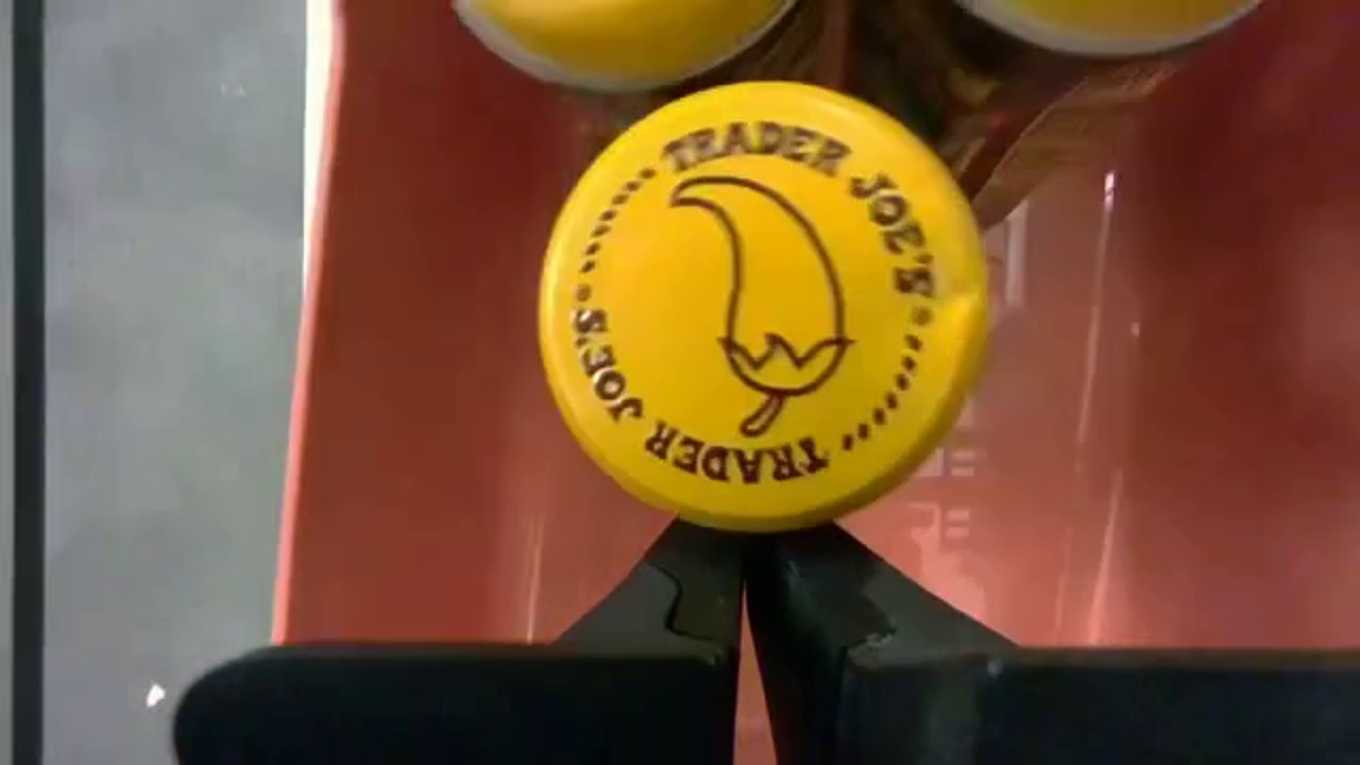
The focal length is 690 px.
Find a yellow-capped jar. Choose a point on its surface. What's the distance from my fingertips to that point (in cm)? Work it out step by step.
Where the fingertips would meet: pixel (748, 509), depth ≈ 11.0 cm
Yellow-capped jar: pixel (761, 298), depth ≈ 6.8 cm
Forward = object depth − fingertip depth = 6.8 − 11.0 = -4.2 cm
Right of the fingertips ≈ -0.2 cm
Down from the fingertips ≈ -2.8 cm
Total distance = √(forward² + right² + down²) = √((-4.2)² + (-0.2)² + (-2.8)²) = 5.1 cm
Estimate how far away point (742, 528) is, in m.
0.072
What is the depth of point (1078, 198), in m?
0.157
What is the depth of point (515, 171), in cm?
16.9
